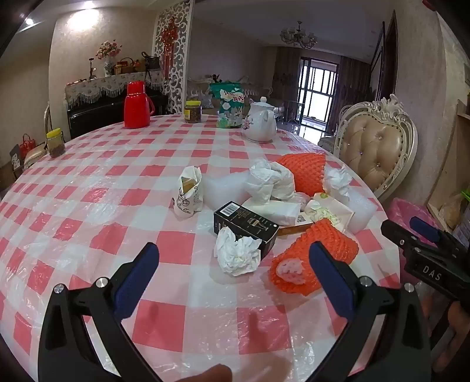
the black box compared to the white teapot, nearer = the black box
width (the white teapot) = 11.0 cm
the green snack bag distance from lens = 72.2 cm
